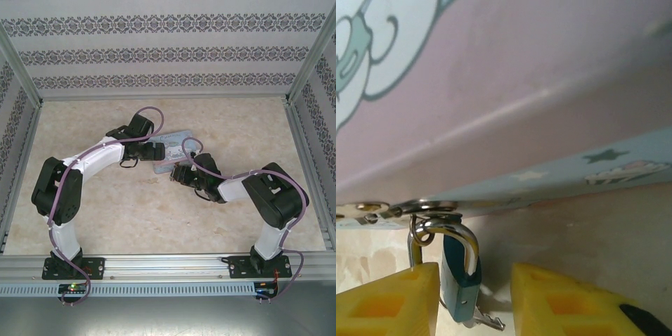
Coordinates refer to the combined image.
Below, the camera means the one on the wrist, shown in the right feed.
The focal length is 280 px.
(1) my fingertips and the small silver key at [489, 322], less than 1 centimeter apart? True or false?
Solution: false
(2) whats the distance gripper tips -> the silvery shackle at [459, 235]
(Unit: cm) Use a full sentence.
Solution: Distance from the claw tips to the silvery shackle at [459, 235] is estimated at 2.1 centimeters.
